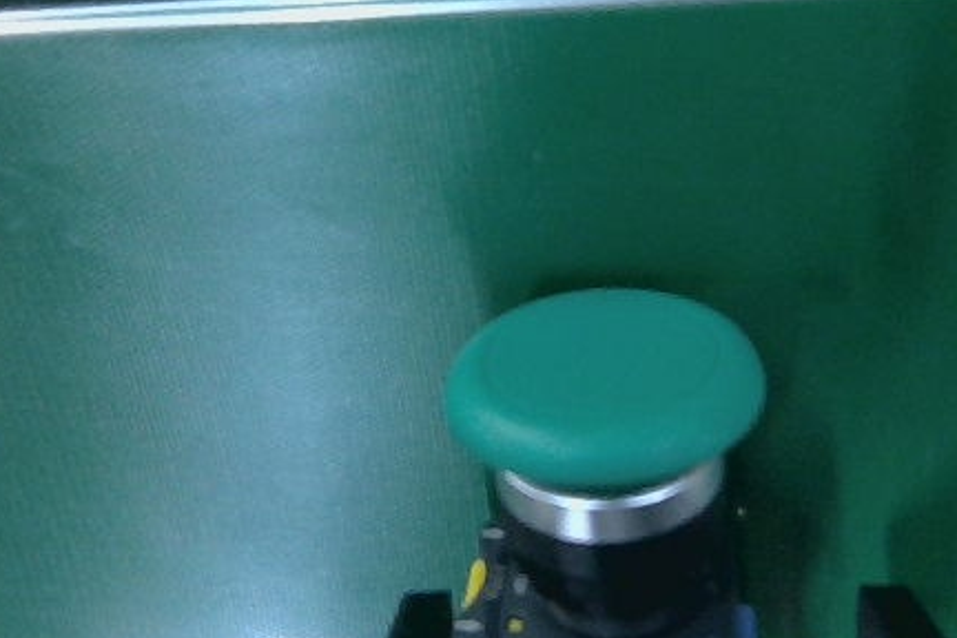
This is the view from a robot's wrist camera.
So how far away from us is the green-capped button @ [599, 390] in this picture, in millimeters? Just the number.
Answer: 118
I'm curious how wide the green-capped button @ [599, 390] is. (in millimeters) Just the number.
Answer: 37
